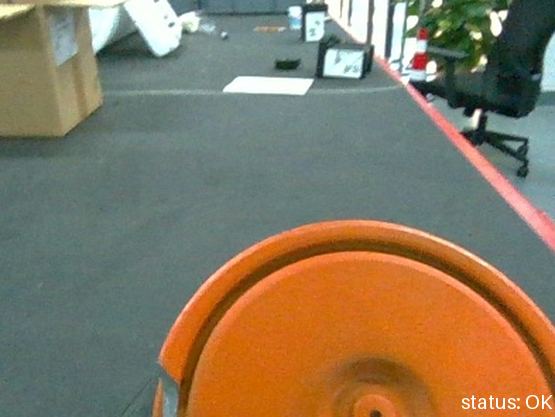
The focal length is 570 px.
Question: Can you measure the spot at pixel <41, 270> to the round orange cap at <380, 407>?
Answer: 0.676 metres.

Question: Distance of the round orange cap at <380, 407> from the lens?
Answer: 0.066 metres.

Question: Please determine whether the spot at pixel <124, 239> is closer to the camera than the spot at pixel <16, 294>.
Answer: No.

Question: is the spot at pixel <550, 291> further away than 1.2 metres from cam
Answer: No.

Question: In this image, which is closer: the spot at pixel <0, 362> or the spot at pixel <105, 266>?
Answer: The spot at pixel <0, 362>.

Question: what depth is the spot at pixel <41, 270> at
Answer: 0.671 metres.

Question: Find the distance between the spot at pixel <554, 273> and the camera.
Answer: 0.683 metres.

